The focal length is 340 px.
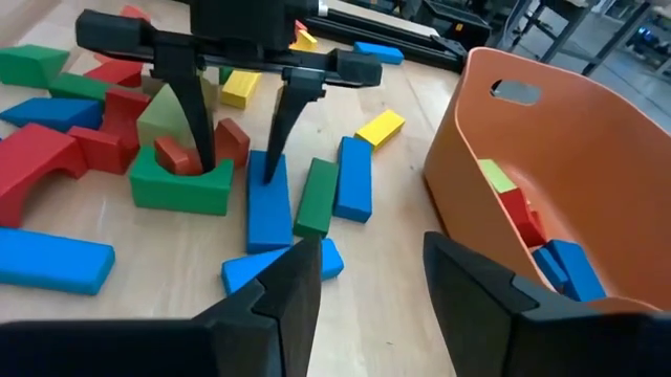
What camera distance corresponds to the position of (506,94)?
1.170 ft

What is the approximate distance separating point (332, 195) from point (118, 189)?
0.484 ft

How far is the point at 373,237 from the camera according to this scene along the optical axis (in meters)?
0.265

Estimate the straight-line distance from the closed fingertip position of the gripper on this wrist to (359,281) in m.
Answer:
0.132

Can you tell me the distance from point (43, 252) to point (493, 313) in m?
0.209

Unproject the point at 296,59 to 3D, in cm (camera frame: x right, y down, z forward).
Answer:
(-2.7, -8.6, 22.2)

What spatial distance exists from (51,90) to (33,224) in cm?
11.5

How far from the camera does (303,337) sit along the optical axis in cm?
8.4

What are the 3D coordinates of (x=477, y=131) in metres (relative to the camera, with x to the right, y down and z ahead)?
(0.147, -0.062, 0.357)

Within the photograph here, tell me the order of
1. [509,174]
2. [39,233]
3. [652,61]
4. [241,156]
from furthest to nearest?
[652,61]
[509,174]
[241,156]
[39,233]

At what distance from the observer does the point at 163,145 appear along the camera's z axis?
0.735ft

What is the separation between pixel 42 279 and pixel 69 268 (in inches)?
0.45

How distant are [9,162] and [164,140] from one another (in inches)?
3.08

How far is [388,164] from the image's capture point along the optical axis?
0.332 metres

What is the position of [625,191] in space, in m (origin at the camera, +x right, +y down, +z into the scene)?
(0.261, 0.001, 0.306)

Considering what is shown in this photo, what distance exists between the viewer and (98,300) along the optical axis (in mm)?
177

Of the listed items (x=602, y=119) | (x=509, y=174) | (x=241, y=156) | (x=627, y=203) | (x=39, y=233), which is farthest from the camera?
(x=509, y=174)

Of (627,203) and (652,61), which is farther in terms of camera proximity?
(652,61)

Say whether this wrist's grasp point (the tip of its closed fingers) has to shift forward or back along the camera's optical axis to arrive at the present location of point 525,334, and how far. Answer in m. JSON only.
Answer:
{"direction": "back", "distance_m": 0.054}

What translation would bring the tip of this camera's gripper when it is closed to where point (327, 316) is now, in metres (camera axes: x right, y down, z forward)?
(-0.017, 0.060, 0.100)

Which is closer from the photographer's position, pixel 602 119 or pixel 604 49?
pixel 602 119

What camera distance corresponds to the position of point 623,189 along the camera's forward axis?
30.8 cm

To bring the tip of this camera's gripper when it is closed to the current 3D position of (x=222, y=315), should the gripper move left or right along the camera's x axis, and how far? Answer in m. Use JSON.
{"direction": "left", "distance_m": 0.031}

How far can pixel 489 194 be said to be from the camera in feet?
0.752

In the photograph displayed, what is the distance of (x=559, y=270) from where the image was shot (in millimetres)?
254

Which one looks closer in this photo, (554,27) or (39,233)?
(39,233)

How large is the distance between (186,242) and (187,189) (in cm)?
3.4
